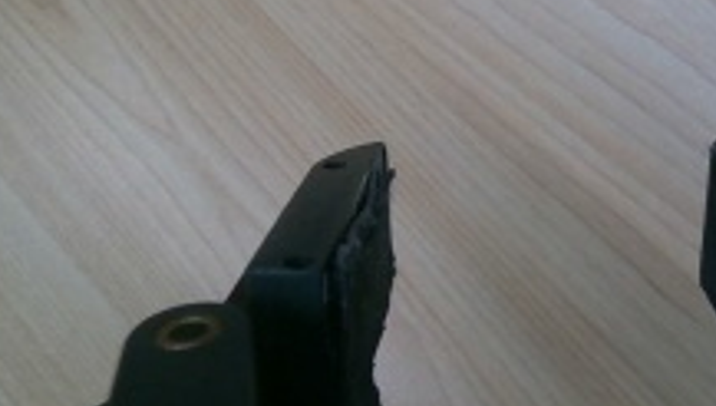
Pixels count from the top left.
Input: distance camera the spot at pixel x=529, y=133
I need it in inches. Leave out the unit.
Output: 6.4
Input: the depth at the spot at pixel x=361, y=87 (inches)? Leave out the unit.
Output: 6.9
Input: Under 10 inches from the camera, the spot at pixel x=295, y=160? Yes or no?
Output: Yes
Input: Given the spot at pixel x=318, y=259 and the spot at pixel x=697, y=140, return the one farther from the camera.
Output: spot at pixel x=697, y=140
Input: Determine the additional camera distance of the spot at pixel x=483, y=153 over the spot at pixel x=374, y=311. I need it in inches. Leave out the unit.
Output: 3.0
Input: How far does the spot at pixel x=374, y=311 sit from the spot at pixel x=483, y=153 (inches)? Leave out the unit.
Output: 3.3
Input: I'm wondering how far the spot at pixel x=361, y=87 is from the spot at pixel x=318, y=259. I need it in inches. Leave out the unit.
Output: 4.2
